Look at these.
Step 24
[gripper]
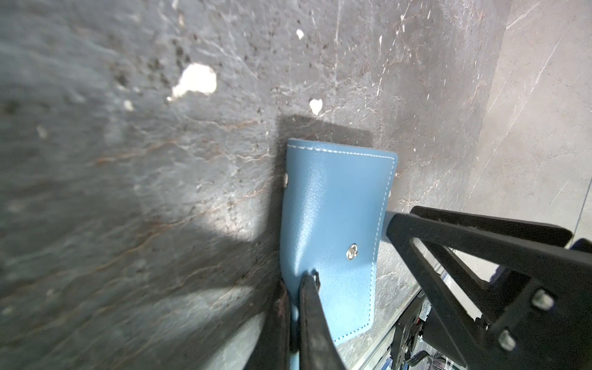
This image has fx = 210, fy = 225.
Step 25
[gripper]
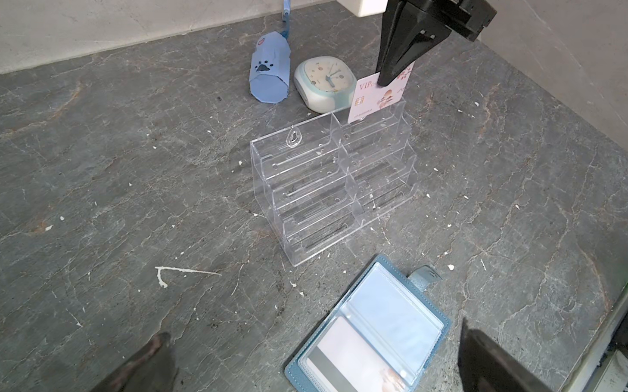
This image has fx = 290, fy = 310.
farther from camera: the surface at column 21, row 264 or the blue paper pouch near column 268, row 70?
blue paper pouch near column 268, row 70

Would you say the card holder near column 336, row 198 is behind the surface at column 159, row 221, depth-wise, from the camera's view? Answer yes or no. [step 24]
Yes

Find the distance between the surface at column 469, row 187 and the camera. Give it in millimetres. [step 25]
427

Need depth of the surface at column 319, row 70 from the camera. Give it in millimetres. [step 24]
93

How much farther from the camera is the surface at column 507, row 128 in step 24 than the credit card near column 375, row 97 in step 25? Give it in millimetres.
165

